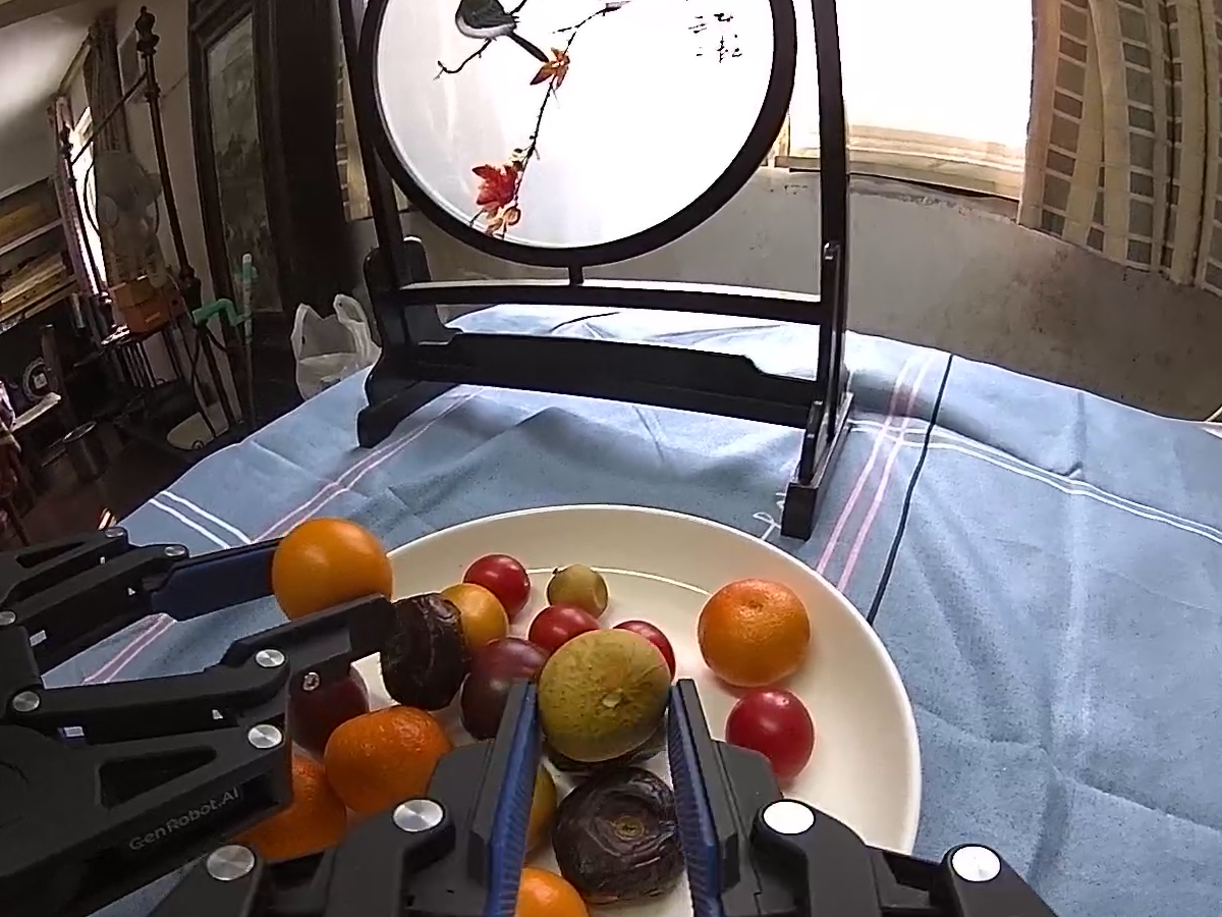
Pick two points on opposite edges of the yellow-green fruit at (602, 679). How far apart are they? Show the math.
Physical size ≈ 2.6 cm
Endpoints: (596, 630), (614, 759)
Apparent size = √((614 - 596)² + (759 - 630)²) = 130 px
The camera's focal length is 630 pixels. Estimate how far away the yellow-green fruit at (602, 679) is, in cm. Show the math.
Distance = focal length · physical size / apparent size = 630 · 2.6 / 130 = 12.6 cm
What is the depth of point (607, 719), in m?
0.115
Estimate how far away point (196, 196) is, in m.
1.441
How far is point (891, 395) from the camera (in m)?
0.432
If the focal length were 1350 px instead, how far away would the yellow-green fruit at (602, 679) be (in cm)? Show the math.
Distance = focal length · physical size / apparent size = 1350 · 2.6 / 130 = 27.0 cm
